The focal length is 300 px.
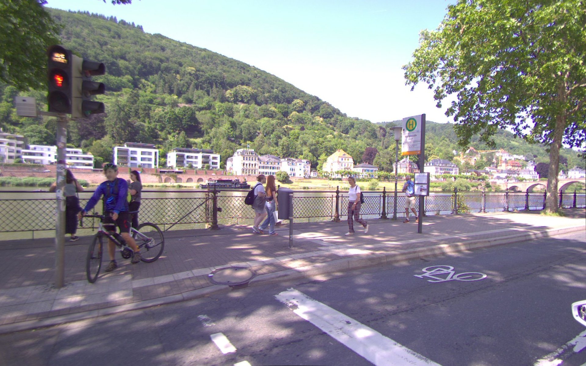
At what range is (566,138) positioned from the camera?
23.6 m

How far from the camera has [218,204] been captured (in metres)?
9.91

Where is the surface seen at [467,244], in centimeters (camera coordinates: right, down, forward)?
(444, 148, 776)

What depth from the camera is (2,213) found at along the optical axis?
656 centimetres

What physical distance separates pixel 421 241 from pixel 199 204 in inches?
243

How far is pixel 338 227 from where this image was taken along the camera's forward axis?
9687mm

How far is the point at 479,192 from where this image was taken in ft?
53.6

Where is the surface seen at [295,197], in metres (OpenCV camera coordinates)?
(0.02, 0.42, 10.53)

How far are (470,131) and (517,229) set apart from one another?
43.0 feet

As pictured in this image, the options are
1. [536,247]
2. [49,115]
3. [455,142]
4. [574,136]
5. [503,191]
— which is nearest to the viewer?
[49,115]

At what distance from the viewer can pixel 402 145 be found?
9558 mm

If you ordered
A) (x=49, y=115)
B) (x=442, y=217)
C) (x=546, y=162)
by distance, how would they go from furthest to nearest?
(x=546, y=162) > (x=442, y=217) > (x=49, y=115)

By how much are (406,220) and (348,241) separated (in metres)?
5.14

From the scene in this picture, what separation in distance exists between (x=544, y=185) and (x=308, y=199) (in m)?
14.0

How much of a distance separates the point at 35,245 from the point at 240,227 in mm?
4842

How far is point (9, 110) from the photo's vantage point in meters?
3.55

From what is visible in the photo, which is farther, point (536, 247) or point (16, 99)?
point (536, 247)

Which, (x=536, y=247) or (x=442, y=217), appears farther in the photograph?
(x=442, y=217)

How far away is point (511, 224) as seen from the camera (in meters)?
10.8

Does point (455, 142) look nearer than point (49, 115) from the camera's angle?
No

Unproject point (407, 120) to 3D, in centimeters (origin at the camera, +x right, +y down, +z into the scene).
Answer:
(352, -194, 942)

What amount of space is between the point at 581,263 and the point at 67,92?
31.2ft

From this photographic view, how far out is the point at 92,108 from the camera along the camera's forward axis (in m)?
4.32
